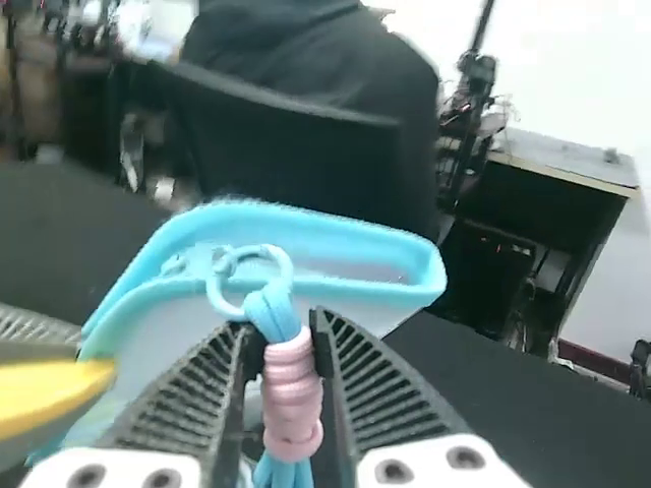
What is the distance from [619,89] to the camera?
1413 millimetres

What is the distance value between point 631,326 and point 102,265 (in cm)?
165.6

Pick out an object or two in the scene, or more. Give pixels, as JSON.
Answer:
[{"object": "small ring", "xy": [249, 265]}]

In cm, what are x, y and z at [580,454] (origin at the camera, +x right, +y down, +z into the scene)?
(19.4, 16.0, 34.1)

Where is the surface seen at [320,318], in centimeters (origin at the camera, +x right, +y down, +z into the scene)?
(0.1, 2.2, 12.5)

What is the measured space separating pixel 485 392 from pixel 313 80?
457 mm

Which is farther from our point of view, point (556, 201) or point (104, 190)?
point (556, 201)

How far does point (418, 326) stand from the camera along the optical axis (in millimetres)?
451

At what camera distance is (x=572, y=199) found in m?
1.42

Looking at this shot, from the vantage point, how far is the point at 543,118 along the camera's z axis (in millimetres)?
1540

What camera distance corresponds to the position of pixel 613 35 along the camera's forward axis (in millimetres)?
1381

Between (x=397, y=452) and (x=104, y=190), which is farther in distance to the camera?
(x=104, y=190)

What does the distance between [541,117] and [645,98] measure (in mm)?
288

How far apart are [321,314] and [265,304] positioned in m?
0.02

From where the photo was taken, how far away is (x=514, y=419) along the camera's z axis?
363mm

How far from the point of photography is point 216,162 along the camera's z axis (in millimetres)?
706

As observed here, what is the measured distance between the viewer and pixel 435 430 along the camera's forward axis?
0.277ft

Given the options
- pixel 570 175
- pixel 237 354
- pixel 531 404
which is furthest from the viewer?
pixel 570 175
